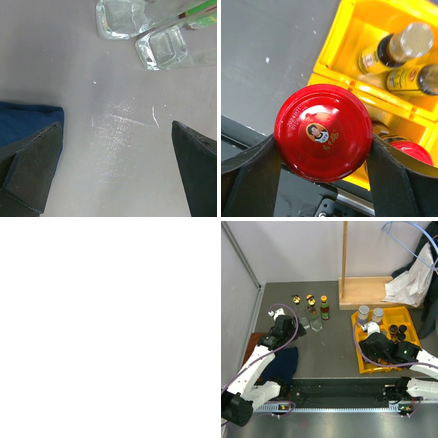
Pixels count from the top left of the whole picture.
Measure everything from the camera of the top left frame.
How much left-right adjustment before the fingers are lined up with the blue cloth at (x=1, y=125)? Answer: left: 13.7 centimetres
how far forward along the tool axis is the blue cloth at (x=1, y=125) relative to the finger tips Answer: ~4.0 centimetres
